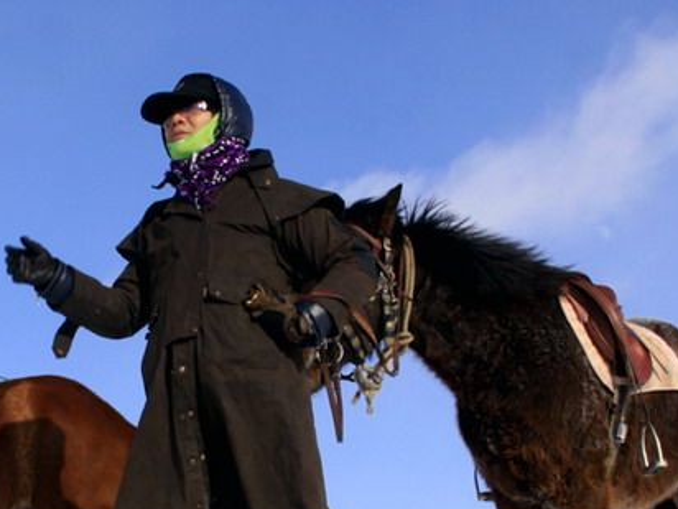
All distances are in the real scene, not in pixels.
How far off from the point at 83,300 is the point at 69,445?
1.49 metres

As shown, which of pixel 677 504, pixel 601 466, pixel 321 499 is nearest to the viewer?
pixel 321 499

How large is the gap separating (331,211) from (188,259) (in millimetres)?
585

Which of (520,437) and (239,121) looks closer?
(239,121)

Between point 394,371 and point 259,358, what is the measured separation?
1220 millimetres

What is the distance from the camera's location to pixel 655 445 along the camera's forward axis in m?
7.23

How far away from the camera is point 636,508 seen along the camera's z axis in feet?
23.6

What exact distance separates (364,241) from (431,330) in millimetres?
1454

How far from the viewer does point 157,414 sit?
16.0 ft

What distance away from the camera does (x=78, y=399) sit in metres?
6.41

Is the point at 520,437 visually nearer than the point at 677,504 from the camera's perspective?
Yes

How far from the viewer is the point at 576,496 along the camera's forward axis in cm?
635

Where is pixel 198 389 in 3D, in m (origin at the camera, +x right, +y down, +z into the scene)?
(-0.46, 0.44, 4.88)

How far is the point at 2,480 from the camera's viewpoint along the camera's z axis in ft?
20.6

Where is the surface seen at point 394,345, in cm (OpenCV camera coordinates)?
(22, 37, 609)

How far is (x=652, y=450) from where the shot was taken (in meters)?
7.26

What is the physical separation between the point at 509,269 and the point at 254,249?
1.92 metres

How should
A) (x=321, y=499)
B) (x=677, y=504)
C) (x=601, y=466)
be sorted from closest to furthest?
(x=321, y=499) < (x=601, y=466) < (x=677, y=504)

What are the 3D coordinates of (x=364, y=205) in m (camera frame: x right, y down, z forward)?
(0.10, -0.21, 6.41)

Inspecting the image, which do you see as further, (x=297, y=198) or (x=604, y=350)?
(x=604, y=350)

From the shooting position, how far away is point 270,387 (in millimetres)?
4825

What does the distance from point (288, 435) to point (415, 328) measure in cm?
189

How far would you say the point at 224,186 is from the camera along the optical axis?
5177 mm
